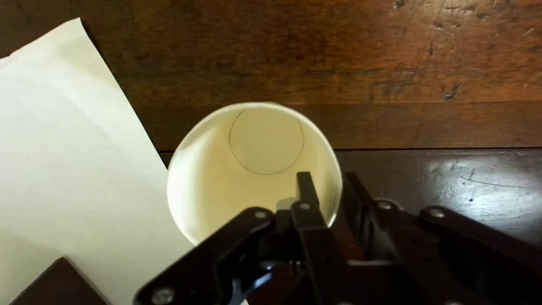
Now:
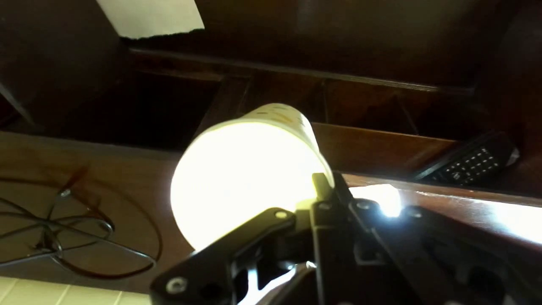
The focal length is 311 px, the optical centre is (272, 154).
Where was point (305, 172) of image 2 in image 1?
moved
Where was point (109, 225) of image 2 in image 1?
out of view
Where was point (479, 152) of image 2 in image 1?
out of view
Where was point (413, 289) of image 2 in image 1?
on the gripper
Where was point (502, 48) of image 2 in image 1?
out of view
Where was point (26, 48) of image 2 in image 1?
out of view
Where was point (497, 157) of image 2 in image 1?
out of view
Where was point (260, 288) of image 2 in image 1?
moved
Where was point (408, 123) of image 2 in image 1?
out of view
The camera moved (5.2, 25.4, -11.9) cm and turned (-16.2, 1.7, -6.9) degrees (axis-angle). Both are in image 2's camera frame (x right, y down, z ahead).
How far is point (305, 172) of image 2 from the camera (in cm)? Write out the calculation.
Match in image 1: it moved, so can't triangulate
Estimated depth ≈ 16.9 cm
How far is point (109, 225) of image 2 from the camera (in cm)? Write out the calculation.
Match in image 1: out of view, so can't triangulate
Estimated depth ≈ 37.9 cm
